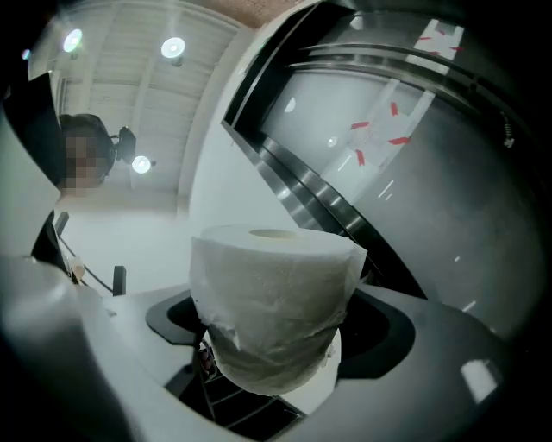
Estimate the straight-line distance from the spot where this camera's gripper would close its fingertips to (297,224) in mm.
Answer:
438

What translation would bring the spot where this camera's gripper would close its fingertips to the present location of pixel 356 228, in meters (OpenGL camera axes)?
(0.381, 0.012, -0.444)

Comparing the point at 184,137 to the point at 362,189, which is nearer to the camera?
the point at 362,189

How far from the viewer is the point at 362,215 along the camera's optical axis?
537mm

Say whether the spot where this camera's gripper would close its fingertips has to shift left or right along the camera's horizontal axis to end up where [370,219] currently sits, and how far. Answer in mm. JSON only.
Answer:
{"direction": "right", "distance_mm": 429}

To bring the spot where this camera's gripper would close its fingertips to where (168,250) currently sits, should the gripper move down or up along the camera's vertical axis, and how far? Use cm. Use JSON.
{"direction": "down", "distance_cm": 76.6}

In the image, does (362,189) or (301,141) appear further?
(301,141)

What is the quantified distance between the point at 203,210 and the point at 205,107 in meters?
2.846

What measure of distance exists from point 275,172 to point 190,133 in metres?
3.908

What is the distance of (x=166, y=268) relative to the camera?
2.492m

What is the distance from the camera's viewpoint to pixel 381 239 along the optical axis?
46.9 cm

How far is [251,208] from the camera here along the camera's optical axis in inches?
34.74

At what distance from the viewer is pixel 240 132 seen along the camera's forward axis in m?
1.156

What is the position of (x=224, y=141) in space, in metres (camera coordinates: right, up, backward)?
(-0.665, 1.009, -1.463)

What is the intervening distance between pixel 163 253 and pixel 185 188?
7.461 feet

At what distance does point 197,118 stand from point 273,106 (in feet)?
10.051

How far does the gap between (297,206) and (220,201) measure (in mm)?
1113

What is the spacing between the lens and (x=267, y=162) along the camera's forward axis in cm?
72.7

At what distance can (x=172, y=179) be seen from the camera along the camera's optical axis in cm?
376.7

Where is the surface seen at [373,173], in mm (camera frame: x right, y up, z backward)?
(441, 212, -497)

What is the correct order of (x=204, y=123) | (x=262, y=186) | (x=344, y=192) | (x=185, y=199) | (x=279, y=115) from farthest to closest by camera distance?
(x=185, y=199) → (x=204, y=123) → (x=279, y=115) → (x=262, y=186) → (x=344, y=192)

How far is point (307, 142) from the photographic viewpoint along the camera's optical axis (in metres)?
0.768

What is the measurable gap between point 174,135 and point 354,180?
15.600 ft

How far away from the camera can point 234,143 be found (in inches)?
47.36

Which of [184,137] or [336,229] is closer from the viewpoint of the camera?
[336,229]

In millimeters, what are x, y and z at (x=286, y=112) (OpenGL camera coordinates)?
(87, 897, -911)

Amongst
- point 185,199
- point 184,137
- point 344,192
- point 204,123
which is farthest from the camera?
point 185,199
